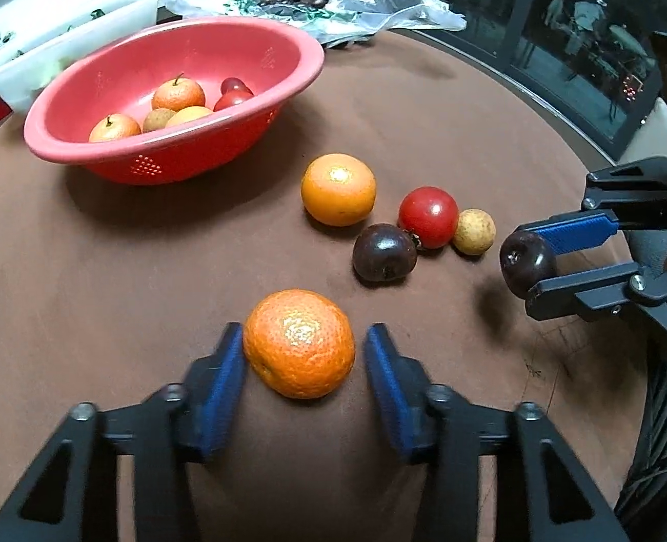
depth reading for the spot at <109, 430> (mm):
60
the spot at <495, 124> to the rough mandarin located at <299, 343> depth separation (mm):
158
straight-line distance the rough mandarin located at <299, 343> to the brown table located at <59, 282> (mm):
136
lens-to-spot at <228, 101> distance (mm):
167
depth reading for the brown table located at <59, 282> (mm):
121
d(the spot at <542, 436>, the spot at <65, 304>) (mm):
198
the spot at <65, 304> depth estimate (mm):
117
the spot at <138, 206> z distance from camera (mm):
152
